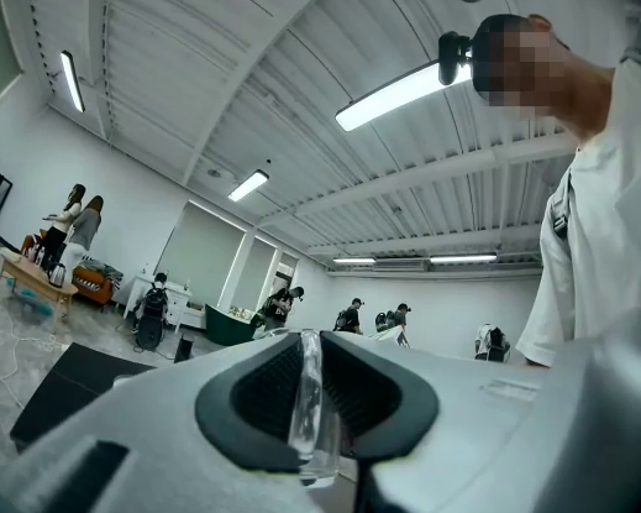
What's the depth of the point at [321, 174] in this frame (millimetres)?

2451 millimetres.

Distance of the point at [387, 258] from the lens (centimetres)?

444 centimetres.

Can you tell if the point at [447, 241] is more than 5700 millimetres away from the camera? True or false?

False.

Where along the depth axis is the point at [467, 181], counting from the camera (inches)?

73 inches.

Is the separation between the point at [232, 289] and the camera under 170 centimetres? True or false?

False.

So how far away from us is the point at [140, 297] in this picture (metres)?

2.28 metres.

